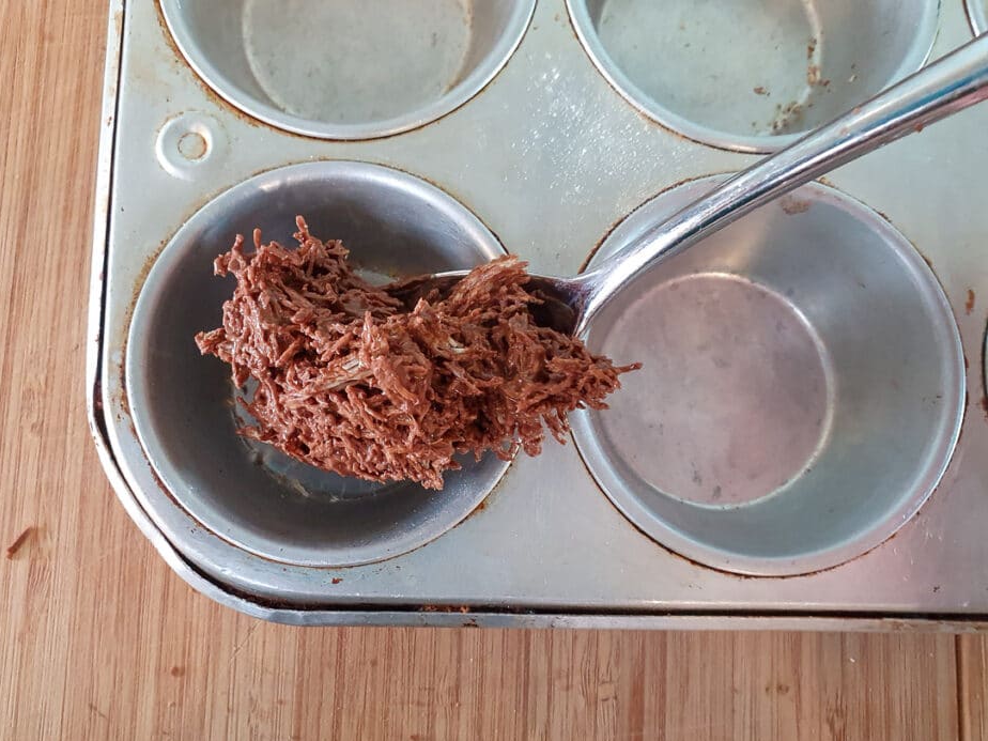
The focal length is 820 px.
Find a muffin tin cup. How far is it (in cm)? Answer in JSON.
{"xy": [207, 395], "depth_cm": 15.9}
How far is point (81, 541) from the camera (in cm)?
16.9
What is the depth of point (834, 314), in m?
0.17
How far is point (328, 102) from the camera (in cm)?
18.0
